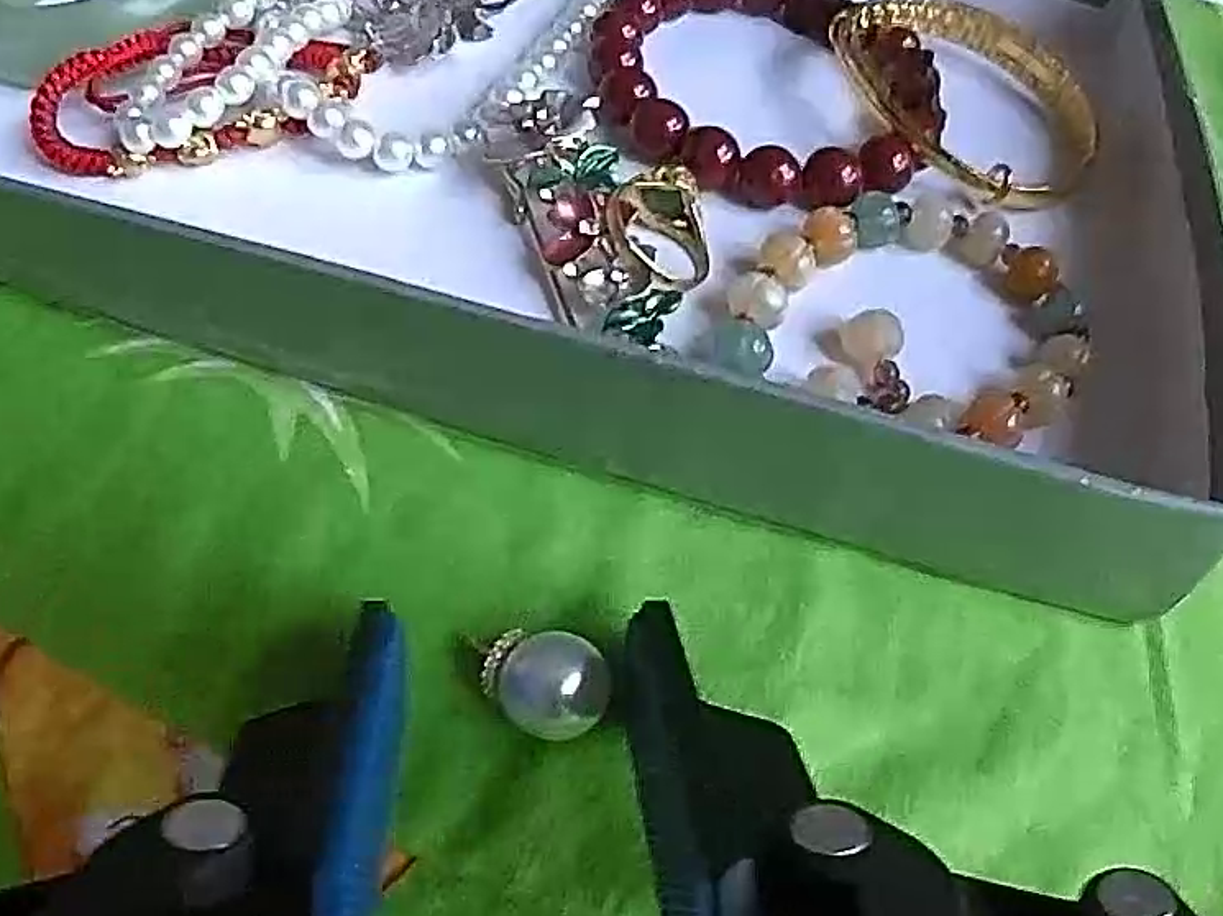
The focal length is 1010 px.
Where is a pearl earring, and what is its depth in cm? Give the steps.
Pixel: (555, 682)
Edge pixels: (541, 739), (545, 629)
Size in pixels = √((545 − 541)² + (739 − 629)²) = 110 px
Physical size ≈ 1.4 cm
Depth = focal length × physical size / size in pixels = 1010 × 1.4 / 110 = 12.9 cm
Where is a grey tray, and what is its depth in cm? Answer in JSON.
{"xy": [1184, 161], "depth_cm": 15.7}
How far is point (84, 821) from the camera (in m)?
0.116
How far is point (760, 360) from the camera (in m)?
0.151
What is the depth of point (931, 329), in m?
0.162
